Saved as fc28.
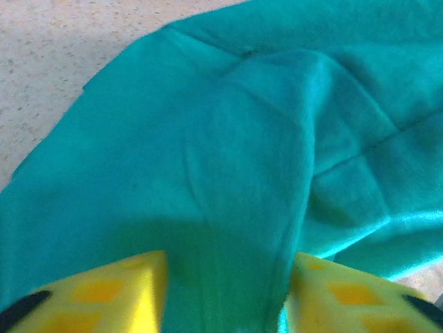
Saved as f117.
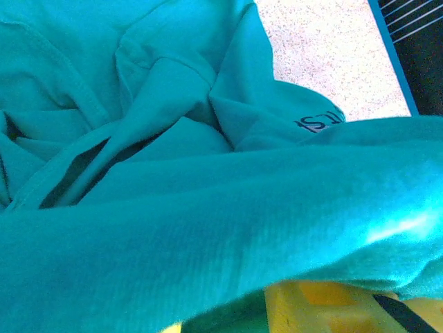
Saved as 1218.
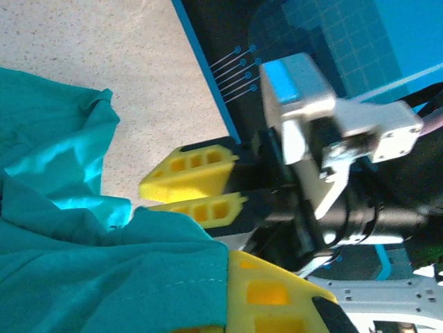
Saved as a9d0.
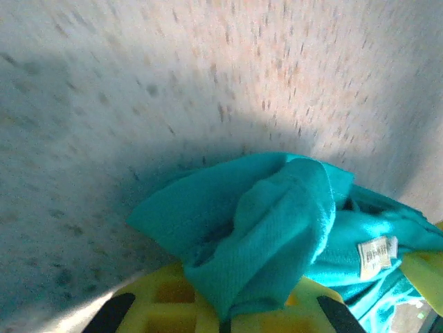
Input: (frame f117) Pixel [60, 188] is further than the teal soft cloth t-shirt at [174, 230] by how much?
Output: 7.9 cm
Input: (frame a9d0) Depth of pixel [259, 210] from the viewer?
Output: 7.0 cm
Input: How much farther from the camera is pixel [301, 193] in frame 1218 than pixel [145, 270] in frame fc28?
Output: 8.5 cm
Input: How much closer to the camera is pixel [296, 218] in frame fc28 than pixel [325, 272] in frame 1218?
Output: 64.9 cm
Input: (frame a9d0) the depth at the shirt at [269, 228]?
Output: 6.7 cm
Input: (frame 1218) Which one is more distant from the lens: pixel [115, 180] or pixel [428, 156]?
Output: Pixel [115, 180]
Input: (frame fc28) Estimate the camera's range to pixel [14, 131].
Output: 23.4 cm
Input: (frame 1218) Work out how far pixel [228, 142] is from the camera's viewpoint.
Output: 18.5 cm
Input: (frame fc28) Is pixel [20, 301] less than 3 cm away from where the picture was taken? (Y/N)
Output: N
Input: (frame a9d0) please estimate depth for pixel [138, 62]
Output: 8.1 cm
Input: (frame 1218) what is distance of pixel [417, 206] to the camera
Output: 16.5 cm
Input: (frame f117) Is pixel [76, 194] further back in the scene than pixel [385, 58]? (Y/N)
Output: N
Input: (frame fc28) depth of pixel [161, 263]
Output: 8.9 cm
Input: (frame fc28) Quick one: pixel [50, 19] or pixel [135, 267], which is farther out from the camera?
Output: Pixel [50, 19]
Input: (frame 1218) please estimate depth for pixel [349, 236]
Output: 18.2 cm
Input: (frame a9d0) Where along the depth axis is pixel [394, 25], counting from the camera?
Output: 16.9 cm
